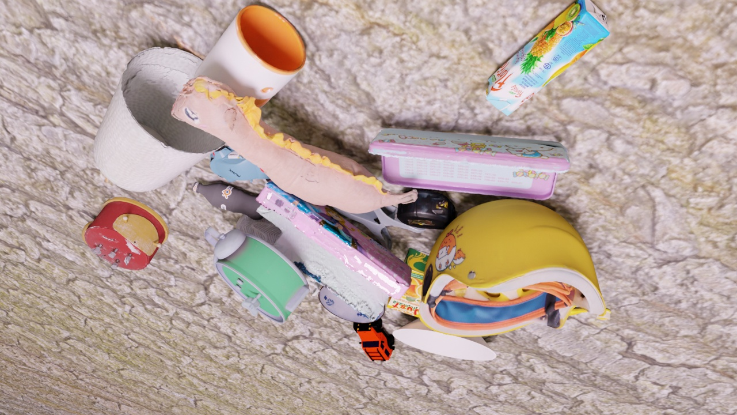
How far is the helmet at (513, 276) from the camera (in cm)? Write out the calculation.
Endpoints: (420, 306), (606, 306)
True size ≈ 23.8 cm
Apparent size = 606 - 420 = 186 px
Focal length ≈ 530 px
Distance = focal length × true size / apparent size = 530 × 23.8 / 186 = 67.8 cm
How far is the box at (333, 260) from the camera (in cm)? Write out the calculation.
Endpoints: (262, 190), (401, 296)
True size ≈ 23.9 cm
Apparent size = √((401 - 262)² + (296 - 190)²) = 175 px
Distance = focal length × true size / apparent size = 530 × 23.9 / 175 = 72.4 cm
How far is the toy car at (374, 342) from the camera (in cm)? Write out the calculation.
Endpoints: (368, 323), (385, 361)
True size ≈ 7.6 cm
Apparent size = √((385 - 368)² + (361 - 323)²) = 42 px
Distance = focal length × true size / apparent size = 530 × 7.6 / 42 = 95.9 cm
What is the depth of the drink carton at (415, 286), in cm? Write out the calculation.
Endpoints: (421, 252), (402, 313)
True size ≈ 10.0 cm
Apparent size = √((421 - 402)² + (313 - 252)²) = 64 px
Distance = focal length × true size / apparent size = 530 × 10.0 / 64 = 82.8 cm
